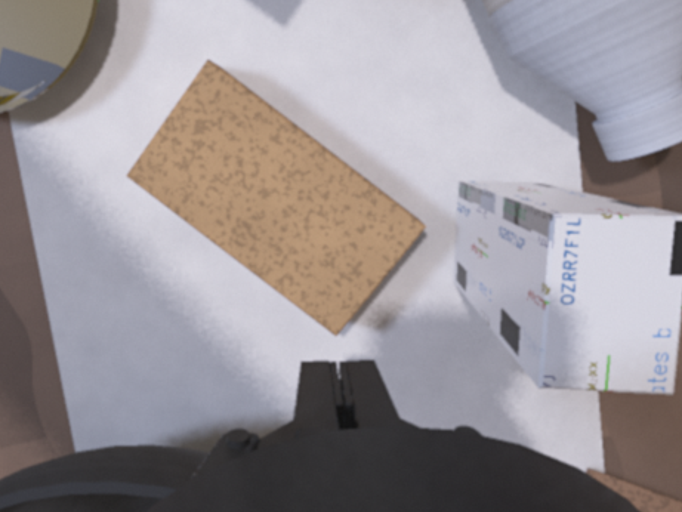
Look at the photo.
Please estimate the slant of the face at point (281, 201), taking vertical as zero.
90°
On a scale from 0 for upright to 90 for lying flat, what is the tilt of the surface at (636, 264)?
90°
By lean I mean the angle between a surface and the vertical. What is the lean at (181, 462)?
9°
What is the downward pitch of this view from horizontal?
79°
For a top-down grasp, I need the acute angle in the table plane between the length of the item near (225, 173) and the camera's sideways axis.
38°
